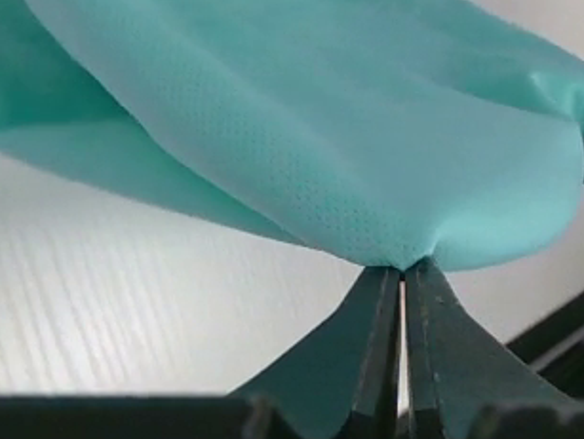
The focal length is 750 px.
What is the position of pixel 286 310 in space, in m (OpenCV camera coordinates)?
(-0.004, 0.041, 0.340)

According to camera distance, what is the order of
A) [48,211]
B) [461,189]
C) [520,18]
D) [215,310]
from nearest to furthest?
[461,189]
[48,211]
[215,310]
[520,18]

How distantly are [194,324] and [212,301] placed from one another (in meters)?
0.011

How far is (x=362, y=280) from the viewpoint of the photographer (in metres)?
0.123

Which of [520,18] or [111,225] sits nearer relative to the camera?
[111,225]

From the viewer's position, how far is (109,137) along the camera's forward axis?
24.1 centimetres

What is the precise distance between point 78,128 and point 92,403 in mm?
217

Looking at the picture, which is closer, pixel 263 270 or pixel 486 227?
pixel 486 227

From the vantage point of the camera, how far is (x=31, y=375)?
0.918ft

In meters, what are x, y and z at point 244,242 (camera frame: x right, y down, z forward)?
(-0.021, 0.010, 0.324)

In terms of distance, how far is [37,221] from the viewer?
0.899ft

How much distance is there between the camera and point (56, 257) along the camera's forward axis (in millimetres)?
279

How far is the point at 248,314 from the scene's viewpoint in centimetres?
32.9

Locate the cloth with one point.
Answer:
(330,111)

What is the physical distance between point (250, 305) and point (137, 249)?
5.7cm

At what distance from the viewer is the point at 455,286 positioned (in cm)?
40.5

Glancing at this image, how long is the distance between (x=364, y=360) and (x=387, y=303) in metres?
0.022

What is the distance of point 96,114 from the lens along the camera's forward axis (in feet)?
0.798
